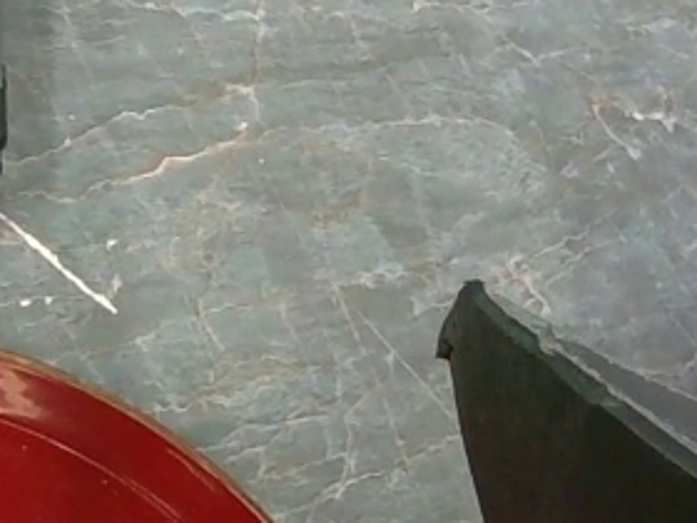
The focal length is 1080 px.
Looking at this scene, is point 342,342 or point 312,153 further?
point 312,153

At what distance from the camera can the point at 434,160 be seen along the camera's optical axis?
40.0cm

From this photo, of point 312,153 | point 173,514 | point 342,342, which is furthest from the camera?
point 312,153

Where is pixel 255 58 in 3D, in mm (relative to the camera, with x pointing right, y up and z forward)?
(-35, 74, 391)

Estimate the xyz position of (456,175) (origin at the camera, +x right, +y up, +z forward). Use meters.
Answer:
(0.037, 0.031, 0.400)

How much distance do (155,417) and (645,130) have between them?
23.6cm

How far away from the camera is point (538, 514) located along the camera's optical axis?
124 mm

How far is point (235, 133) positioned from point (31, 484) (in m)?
0.143

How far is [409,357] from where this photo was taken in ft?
1.174

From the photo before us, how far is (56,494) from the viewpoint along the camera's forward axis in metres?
0.290

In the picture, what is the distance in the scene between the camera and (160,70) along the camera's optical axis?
0.373 meters

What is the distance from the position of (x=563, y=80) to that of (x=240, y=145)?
0.145 m

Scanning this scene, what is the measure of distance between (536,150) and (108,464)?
0.208 meters

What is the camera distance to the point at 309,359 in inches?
13.52

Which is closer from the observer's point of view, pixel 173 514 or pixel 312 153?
pixel 173 514

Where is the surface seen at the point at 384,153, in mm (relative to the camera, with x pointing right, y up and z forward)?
(11, 39, 393)

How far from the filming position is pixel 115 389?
1.033 feet

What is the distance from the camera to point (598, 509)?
10.8 cm

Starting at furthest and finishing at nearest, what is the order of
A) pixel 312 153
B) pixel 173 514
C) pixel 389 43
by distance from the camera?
pixel 389 43 → pixel 312 153 → pixel 173 514

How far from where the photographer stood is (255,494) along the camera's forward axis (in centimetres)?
31.7

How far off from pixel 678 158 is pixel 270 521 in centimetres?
24.2

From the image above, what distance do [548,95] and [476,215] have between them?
2.81 inches

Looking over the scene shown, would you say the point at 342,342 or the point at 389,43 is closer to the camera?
the point at 342,342
